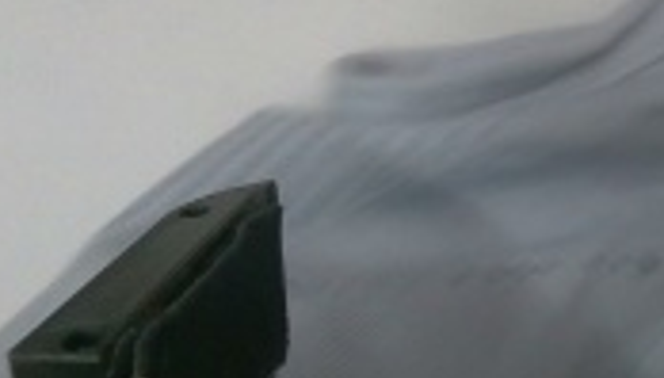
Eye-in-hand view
Of the surface at column 78, row 234 and the surface at column 318, row 315, the more remote from the camera is the surface at column 78, row 234.
The actual distance between the surface at column 436, row 177 and the pale blue-grey fabric at pixel column 608, row 303 is close to 4.3 centimeters.
Measured in 3D, the distance from the surface at column 318, row 372 to the surface at column 78, row 234 is 7.1 centimeters.
Measured from the camera, the pale blue-grey fabric at pixel column 608, row 303 is 14.7 centimeters away.
The estimated distance from the surface at column 612, row 208 to the surface at column 318, row 315 is 6.0 centimeters.
From the surface at column 406, row 334 to the surface at column 383, row 143 it is 4.1 centimeters.
